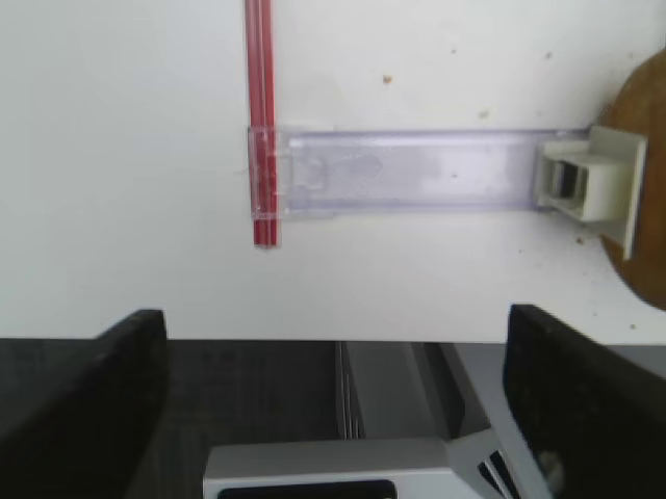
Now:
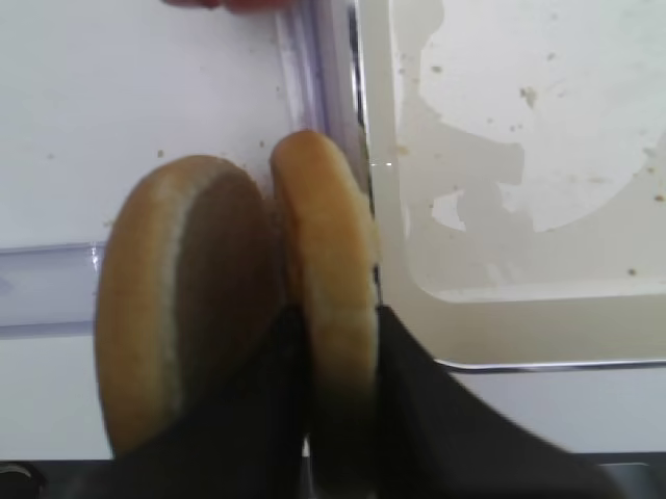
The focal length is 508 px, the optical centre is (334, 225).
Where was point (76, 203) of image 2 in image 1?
[461, 96]
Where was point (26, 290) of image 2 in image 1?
[391, 171]
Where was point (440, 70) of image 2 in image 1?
out of view
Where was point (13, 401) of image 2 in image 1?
[338, 277]
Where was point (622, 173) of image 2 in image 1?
out of view
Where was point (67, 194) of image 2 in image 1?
[456, 88]
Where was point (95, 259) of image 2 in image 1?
[460, 147]
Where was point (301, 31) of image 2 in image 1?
out of view
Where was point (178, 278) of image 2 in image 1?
out of view
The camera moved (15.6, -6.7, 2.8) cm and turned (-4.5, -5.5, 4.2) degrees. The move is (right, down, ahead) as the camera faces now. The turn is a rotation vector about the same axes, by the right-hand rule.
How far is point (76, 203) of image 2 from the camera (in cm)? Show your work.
Match in image 1: (461, 96)
Lens distortion: small
With the camera's turn undone = (461, 96) rotated by (4.5, 5.5, -4.2) degrees = (506, 37)
Parallax in x = 506 − 76 = 430 px
Pixels from centre = 506 − 334 = 172 px
Depth = (focal length × move right − pixels from centre × move ahead) ÷ parallax = (508 × 15.6 − 172 × 2.8) ÷ 430 = (7924.8 − 481.6) ÷ 430 = 7443.2 ÷ 430 = 17.3 cm
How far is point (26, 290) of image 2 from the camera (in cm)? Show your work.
Match in image 1: (391, 171)
Lens distortion: small
With the camera's turn undone = (391, 171) rotated by (4.5, 5.5, -4.2) degrees = (436, 123)
Parallax in x = 436 − 26 = 410 px
Pixels from centre = 436 − 334 = 102 px
Depth = (focal length × move right − pixels from centre × move ahead) ÷ parallax = (508 × 15.6 − 102 × 2.8) ÷ 410 = (7924.8 − 285.6) ÷ 410 = 7639.2 ÷ 410 = 18.6 cm
